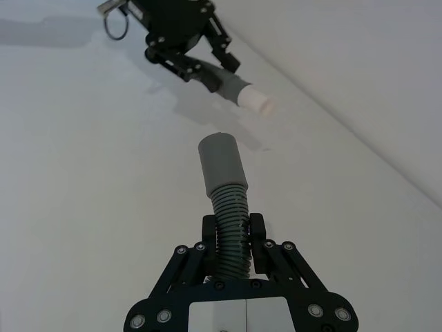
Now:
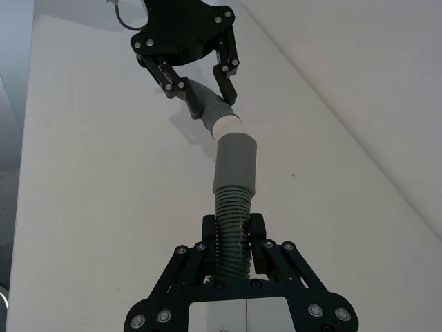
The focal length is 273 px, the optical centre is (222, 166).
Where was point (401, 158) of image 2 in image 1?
[367, 116]
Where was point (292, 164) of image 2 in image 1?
[264, 140]
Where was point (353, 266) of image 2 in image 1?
[336, 222]
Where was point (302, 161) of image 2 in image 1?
[273, 135]
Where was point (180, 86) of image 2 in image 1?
moved
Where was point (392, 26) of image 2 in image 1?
out of view
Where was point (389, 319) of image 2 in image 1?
[376, 263]
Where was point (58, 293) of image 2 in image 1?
[49, 296]
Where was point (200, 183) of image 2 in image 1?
[176, 171]
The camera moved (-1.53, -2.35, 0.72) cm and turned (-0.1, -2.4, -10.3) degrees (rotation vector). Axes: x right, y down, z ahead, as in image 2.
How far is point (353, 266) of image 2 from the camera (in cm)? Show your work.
Same point in image 1: (336, 222)
Lens distortion: small
Corrected for the turn = (336, 222) rotated by (0.1, 2.4, 10.3) degrees = (337, 243)
Disparity in y = 243 − 266 = -23 px
Pixels from centre = 243 − 166 = 77 px
Depth = (focal length × move down − pixels from centre × move ahead) / disparity = (273 × (-2.35) − 77 × 0.72) / (-23) = (-641.55 − 55.44) / (-23) = -696.99 / (-23) = 30.3 cm
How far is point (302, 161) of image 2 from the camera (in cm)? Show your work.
Same point in image 1: (273, 135)
Lens distortion: small
Corrected for the turn = (273, 135) rotated by (0.1, 2.4, 10.3) degrees = (290, 145)
Disparity in y = 145 − 161 = -16 px
Pixels from centre = 145 − 166 = -21 px
Depth = (focal length × move down − pixels from centre × move ahead) / disparity = (273 × (-2.35) − (-21) × 0.72) / (-16) = (-641.55 − (-15.12)) / (-16) = -626.43 / (-16) = 39.2 cm
